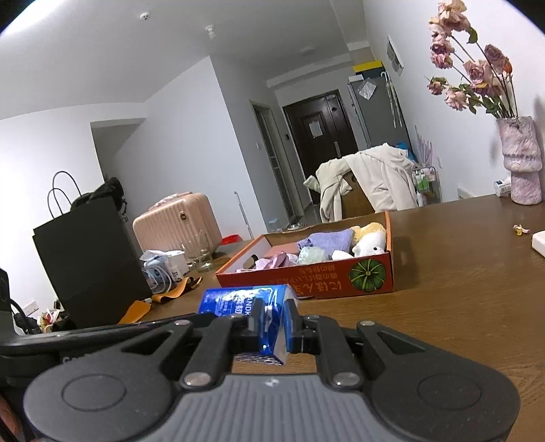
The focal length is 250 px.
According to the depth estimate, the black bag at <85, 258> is 0.51 m from the camera.
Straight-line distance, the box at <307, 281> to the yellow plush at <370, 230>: 0.19 m.
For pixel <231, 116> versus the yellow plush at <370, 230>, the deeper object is pixel <231, 116>.
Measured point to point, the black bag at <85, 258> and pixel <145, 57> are 2.81 m apart.
